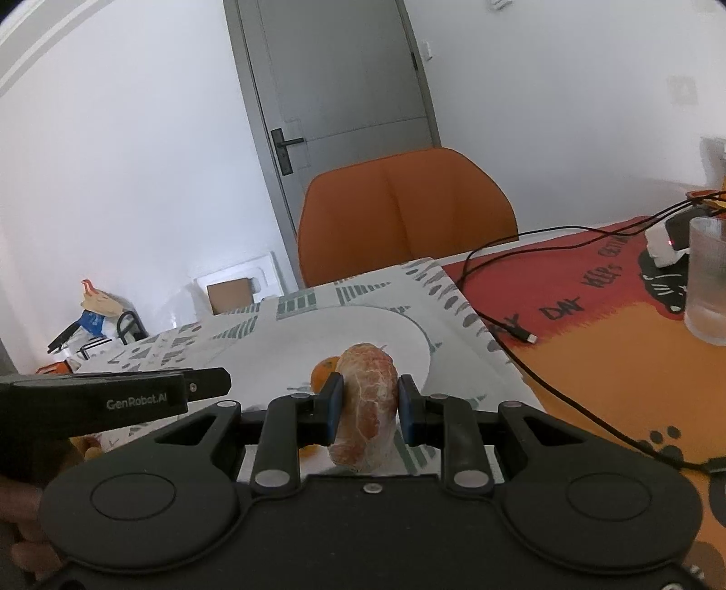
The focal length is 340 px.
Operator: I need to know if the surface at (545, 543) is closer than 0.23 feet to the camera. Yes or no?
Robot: Yes.
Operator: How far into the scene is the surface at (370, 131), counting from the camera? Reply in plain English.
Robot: Around 5.0 feet.
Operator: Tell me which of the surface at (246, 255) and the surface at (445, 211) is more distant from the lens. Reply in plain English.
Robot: I'd go with the surface at (246, 255).
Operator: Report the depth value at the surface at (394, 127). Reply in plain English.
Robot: That's 5.1 feet.
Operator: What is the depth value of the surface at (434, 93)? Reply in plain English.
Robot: 4.7 feet, roughly.
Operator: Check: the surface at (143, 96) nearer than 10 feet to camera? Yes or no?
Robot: Yes.
